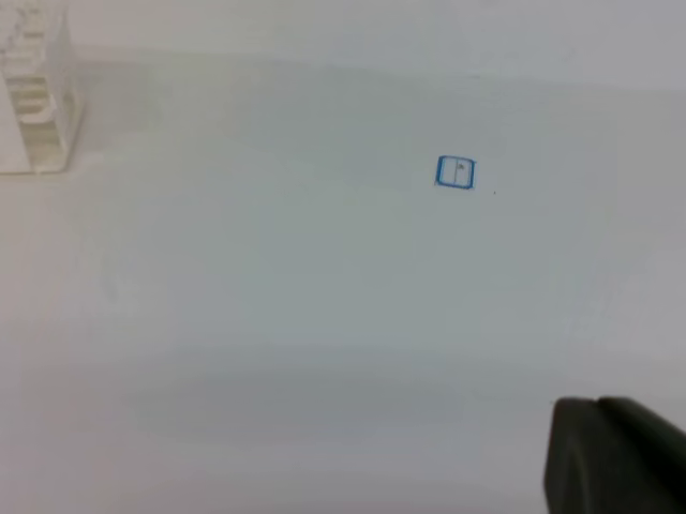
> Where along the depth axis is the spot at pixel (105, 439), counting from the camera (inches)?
9.4
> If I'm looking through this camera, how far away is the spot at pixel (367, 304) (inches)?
11.4
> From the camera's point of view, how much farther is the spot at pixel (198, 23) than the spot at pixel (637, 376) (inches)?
5.9
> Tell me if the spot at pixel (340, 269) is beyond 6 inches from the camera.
Yes.
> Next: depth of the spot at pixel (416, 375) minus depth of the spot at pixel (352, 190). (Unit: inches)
-2.9
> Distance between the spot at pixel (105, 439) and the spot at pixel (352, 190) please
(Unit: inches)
6.8
